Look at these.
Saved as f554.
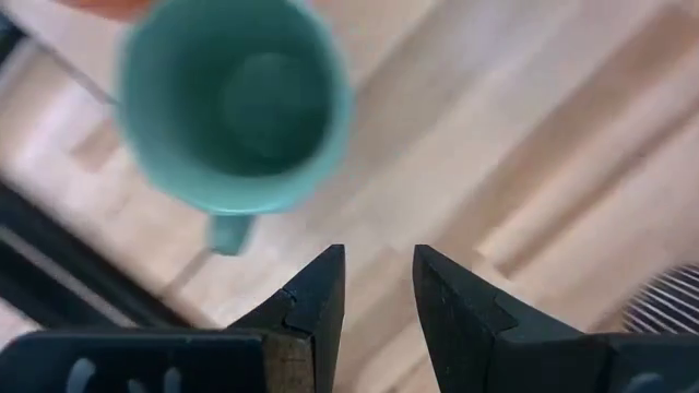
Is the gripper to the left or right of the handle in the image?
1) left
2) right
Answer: 2) right
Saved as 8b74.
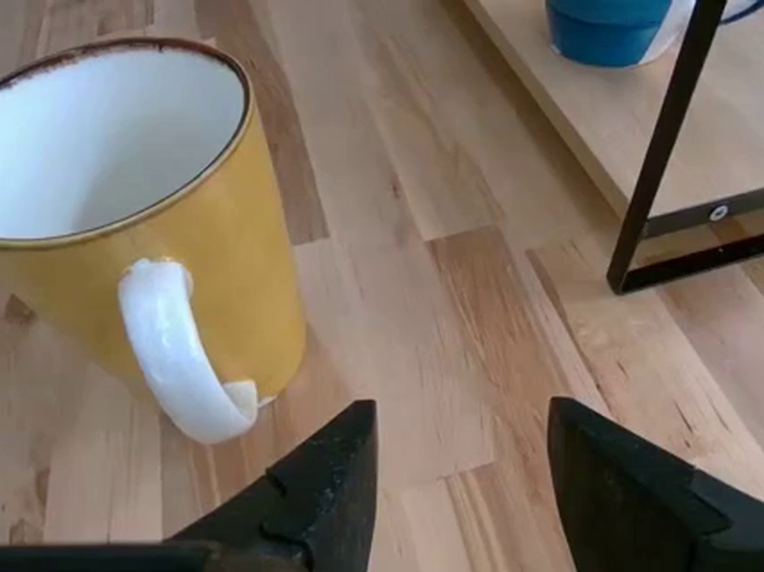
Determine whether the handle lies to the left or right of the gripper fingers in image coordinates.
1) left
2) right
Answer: 1) left
